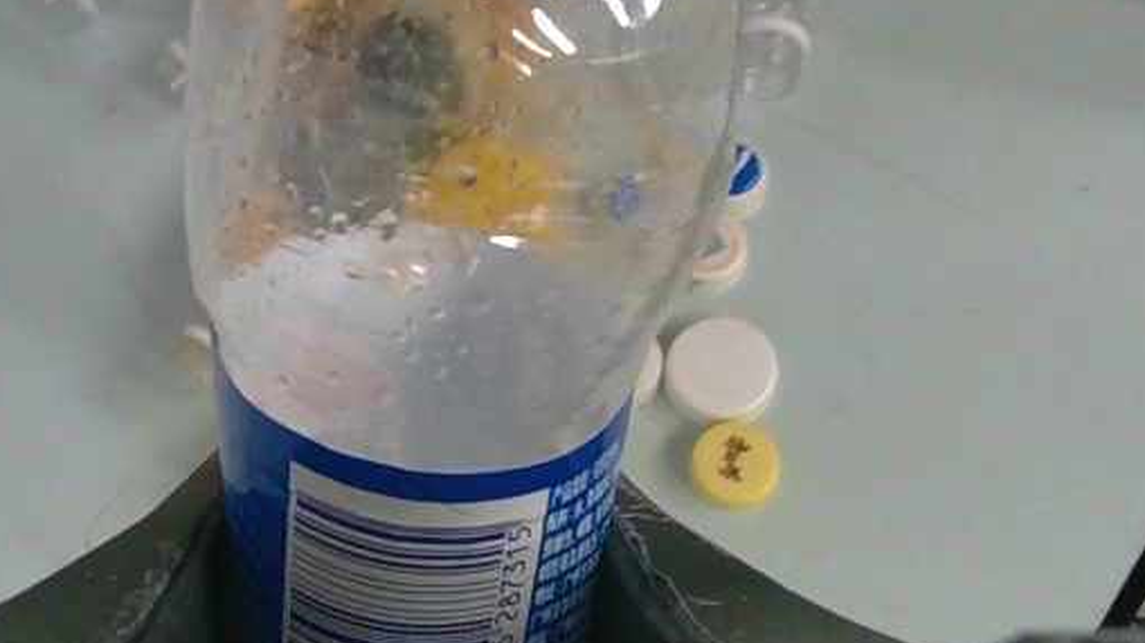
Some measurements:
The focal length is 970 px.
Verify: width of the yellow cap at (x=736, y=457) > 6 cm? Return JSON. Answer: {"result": false}
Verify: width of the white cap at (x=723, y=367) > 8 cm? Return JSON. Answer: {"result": false}
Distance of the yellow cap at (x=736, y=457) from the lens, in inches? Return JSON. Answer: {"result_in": 13.3}
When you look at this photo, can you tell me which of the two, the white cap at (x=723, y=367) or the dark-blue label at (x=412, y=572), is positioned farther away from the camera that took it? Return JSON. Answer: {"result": "white cap"}
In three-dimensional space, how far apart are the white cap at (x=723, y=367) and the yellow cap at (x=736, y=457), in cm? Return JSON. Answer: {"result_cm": 3.3}
